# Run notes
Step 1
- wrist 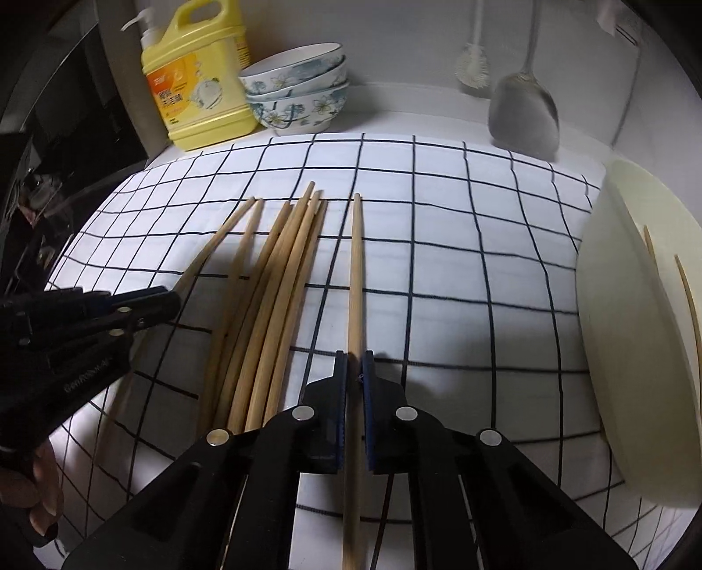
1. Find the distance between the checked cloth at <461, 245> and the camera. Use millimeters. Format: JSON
{"value_mm": 163}
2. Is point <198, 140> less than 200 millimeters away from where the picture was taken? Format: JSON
{"value": false}
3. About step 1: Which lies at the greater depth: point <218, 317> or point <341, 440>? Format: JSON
{"value": "point <218, 317>"}
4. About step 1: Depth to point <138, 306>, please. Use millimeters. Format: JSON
{"value_mm": 109}
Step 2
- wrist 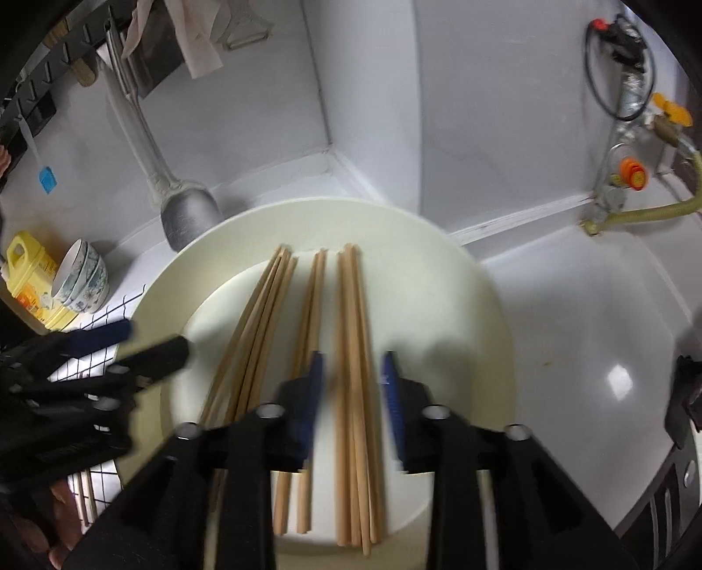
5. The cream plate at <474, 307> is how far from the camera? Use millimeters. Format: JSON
{"value_mm": 165}
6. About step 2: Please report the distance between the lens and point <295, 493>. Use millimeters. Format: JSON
{"value_mm": 140}
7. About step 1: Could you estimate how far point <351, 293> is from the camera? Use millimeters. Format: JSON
{"value_mm": 147}
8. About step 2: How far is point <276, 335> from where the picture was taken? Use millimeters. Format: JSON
{"value_mm": 212}
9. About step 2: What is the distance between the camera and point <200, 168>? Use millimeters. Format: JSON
{"value_mm": 328}
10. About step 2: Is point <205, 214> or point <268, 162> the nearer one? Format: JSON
{"value": "point <205, 214>"}
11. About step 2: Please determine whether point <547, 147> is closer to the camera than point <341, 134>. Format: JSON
{"value": true}
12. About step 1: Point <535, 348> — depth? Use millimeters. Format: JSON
{"value_mm": 124}
